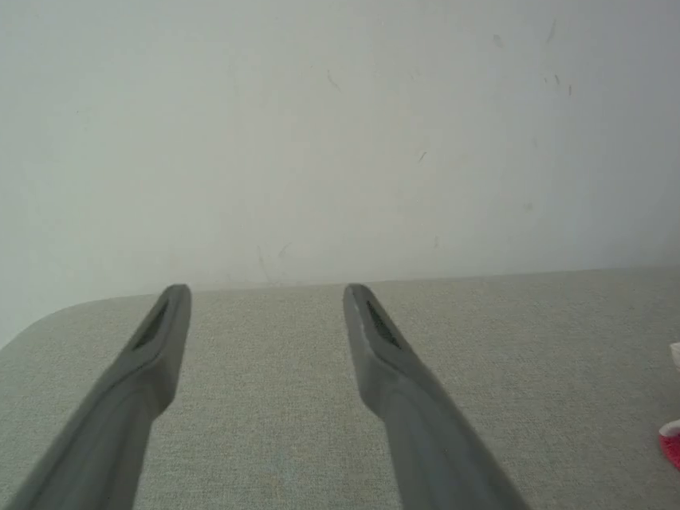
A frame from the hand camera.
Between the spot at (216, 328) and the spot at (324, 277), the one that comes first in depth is the spot at (216, 328).
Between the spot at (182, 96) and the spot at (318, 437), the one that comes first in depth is the spot at (318, 437).
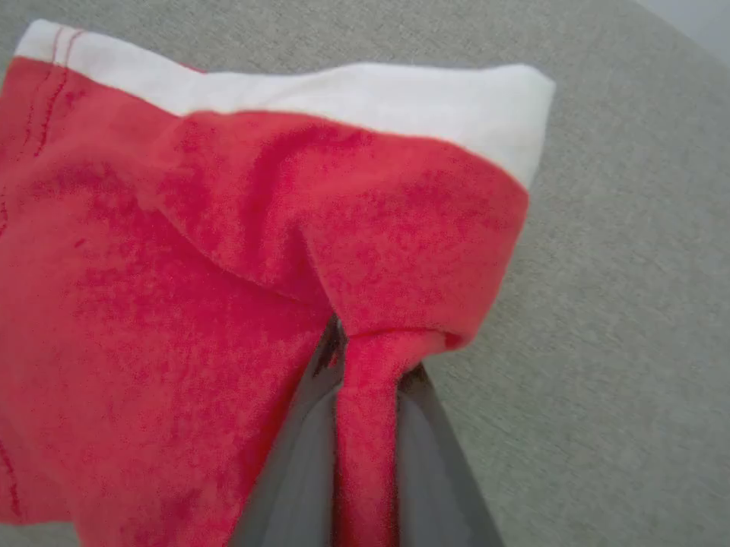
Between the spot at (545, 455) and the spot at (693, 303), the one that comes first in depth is the spot at (545, 455).
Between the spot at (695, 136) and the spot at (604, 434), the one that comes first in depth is the spot at (604, 434).
